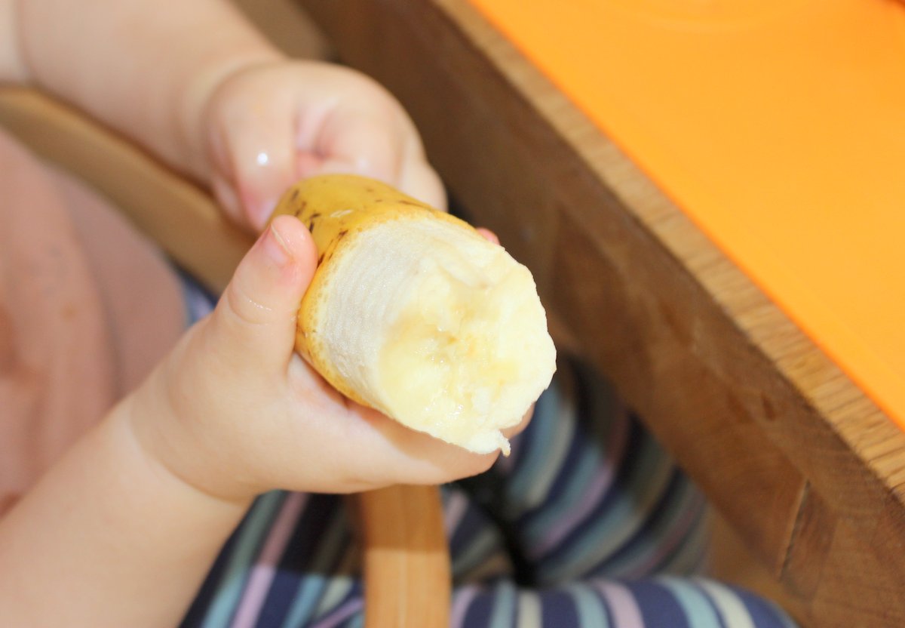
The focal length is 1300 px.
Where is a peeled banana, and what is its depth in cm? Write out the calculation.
Location: (418, 314)
Opposite edges: (293, 189), (521, 417)
Apparent size = sqrt((521 - 293)^2 + (417 - 189)^2) = 322 px
True size: about 6.2 cm
Depth = focal length * true size / apparent size = 1300 * 6.2 / 322 = 25.0 cm
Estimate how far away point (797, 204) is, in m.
0.308
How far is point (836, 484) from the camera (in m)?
0.277
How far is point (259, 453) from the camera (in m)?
0.285
